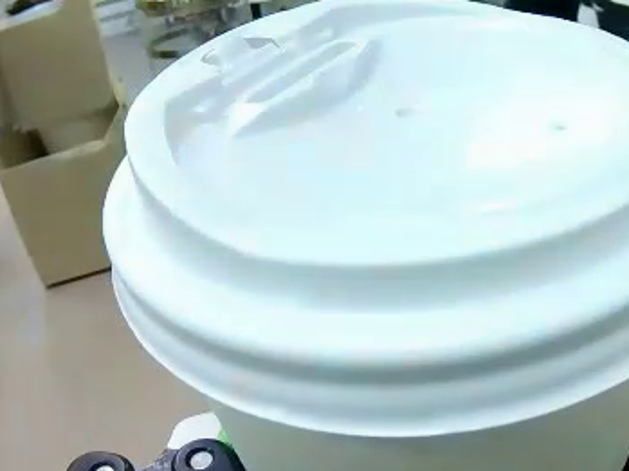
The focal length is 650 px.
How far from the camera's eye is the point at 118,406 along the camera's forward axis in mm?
336

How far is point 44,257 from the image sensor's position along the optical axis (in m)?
0.443

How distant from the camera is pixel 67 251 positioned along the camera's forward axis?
44.5 cm

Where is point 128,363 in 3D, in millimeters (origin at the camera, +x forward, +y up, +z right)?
(367, -74, -108)

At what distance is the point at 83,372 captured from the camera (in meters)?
0.366

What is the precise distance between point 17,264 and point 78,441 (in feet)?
0.727

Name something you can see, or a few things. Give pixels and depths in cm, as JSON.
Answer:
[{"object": "carrier", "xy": [53, 127], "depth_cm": 49.8}]

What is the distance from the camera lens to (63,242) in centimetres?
44.2

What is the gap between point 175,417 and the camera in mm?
323

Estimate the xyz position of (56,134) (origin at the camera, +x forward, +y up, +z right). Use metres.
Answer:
(0.507, 0.078, -0.213)

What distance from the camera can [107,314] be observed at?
41.2 cm

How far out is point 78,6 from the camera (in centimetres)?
45.3

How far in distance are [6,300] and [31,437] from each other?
15.6cm
